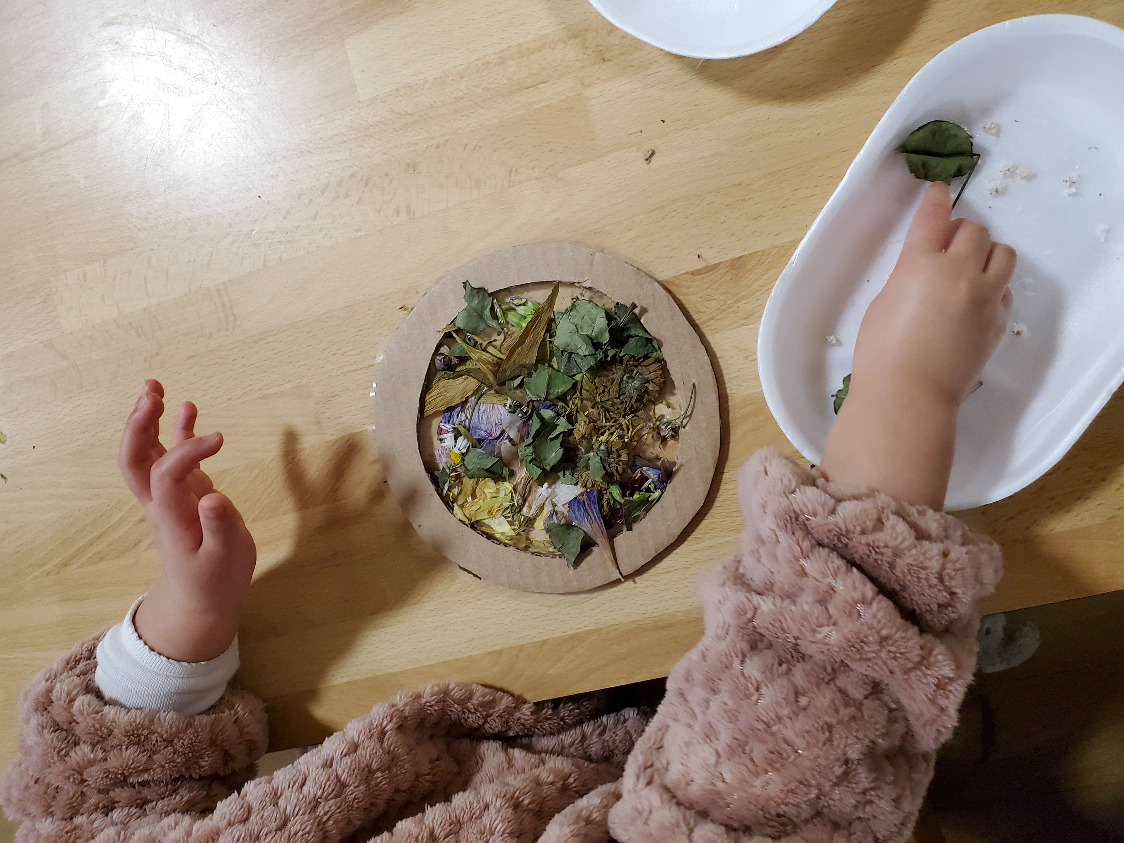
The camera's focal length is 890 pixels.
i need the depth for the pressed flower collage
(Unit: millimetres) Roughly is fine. That's 411 millimeters.
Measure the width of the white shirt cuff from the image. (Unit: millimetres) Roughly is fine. My estimate is 63 millimeters.
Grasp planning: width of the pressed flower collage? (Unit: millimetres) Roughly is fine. That'd be about 132 millimeters.
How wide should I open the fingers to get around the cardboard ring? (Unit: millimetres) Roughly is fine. It's about 163 millimeters across.
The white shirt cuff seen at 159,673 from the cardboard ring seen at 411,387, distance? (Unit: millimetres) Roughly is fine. Roughly 182 millimeters.
